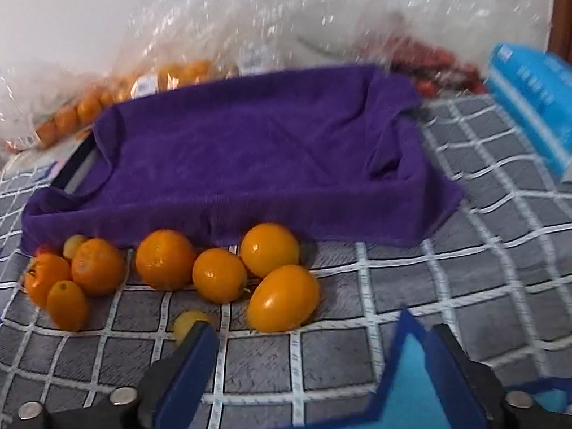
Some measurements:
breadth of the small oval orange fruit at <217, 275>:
3 cm.
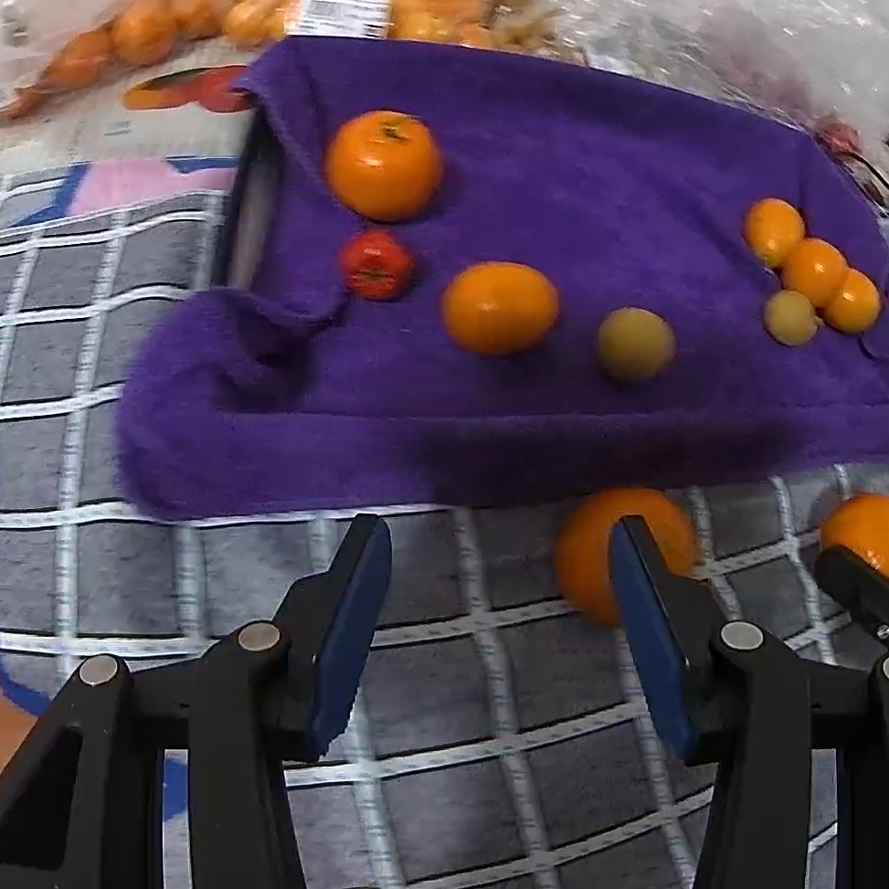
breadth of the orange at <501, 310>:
4 cm.
